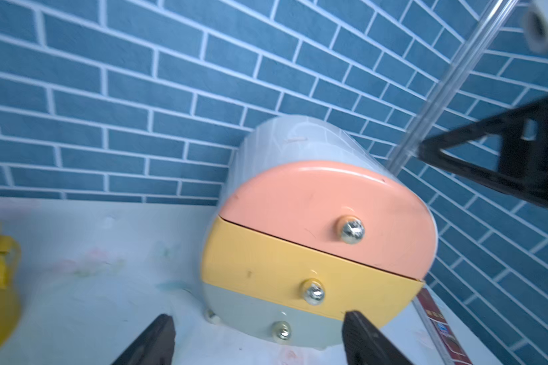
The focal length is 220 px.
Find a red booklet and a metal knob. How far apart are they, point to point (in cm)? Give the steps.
Red booklet: at (438, 331), depth ≈ 41.8 cm
Metal knob: at (312, 286), depth ≈ 21.2 cm
Offset across the image ≈ 33.0 cm
Depth offset = 41.8 − 21.2 = 20.6 cm
Straight-line distance = √(offset across the image² + depth offset²) = √(33.0² + 20.6²) = 38.9 cm
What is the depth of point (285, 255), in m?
0.204
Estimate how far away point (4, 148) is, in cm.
32.0
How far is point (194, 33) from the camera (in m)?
0.326
